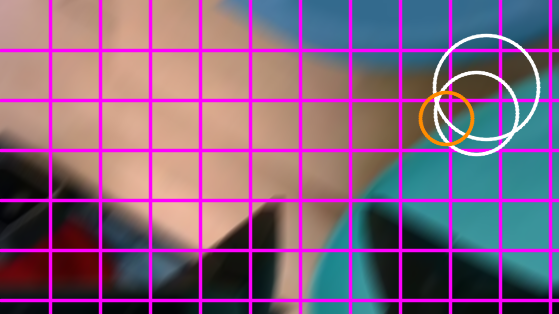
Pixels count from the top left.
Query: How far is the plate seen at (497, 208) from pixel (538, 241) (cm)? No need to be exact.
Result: 2 cm.
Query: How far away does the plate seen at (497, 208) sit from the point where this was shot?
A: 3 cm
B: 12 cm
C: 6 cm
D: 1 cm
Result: B
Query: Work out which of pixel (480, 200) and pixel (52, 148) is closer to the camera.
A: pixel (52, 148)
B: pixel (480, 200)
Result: B
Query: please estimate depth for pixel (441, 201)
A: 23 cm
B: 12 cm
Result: B
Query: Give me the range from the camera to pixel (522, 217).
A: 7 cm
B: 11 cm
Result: B
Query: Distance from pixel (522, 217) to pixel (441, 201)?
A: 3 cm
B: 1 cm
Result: A
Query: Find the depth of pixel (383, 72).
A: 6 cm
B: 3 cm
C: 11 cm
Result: C
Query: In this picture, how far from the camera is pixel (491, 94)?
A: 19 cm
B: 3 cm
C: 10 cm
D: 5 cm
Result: C
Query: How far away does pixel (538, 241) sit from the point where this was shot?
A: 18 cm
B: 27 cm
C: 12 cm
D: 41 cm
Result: C
